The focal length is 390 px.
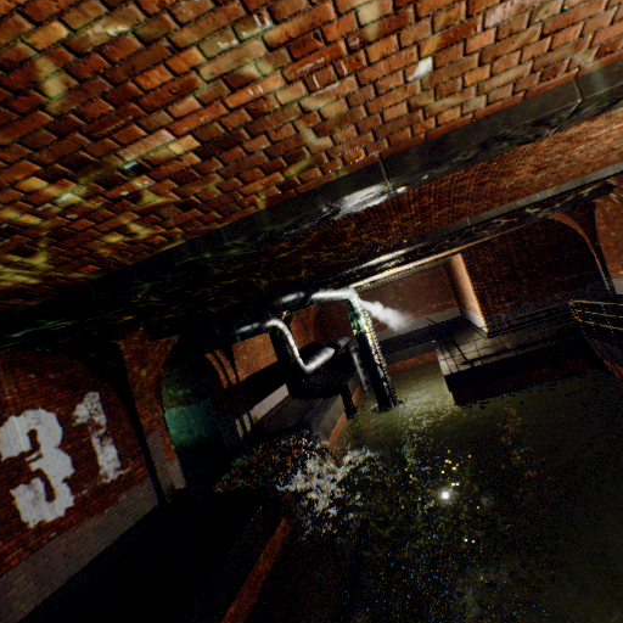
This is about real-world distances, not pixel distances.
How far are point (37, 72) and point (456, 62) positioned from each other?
188 centimetres

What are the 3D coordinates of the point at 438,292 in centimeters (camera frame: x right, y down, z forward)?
(878, -132, 2620)

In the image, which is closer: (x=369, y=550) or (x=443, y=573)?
(x=443, y=573)

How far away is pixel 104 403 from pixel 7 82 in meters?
8.51

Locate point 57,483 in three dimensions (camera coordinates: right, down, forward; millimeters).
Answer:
(-4528, 3080, 7346)

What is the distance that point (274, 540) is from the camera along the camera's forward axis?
907cm

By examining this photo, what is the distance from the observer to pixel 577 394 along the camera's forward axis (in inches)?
533

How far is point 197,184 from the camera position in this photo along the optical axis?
2.41m

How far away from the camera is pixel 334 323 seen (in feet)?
92.8

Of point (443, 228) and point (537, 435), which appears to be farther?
point (537, 435)

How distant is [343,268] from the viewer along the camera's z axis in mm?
7769

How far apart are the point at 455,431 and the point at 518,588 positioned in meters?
10.4

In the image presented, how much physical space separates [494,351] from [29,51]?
16.2m

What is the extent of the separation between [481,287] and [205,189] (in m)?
15.9

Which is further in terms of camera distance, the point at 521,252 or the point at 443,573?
the point at 521,252

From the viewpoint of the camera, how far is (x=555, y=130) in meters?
2.73

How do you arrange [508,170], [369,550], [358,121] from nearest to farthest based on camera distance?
1. [358,121]
2. [508,170]
3. [369,550]

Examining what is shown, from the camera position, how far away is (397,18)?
1624 millimetres

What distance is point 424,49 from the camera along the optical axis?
5.95 feet

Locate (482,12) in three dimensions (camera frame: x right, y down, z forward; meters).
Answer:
(0.78, -1.36, 1.69)

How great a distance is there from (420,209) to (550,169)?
2157 millimetres

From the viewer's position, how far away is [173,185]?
93.0 inches

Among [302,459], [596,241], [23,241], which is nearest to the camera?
[23,241]
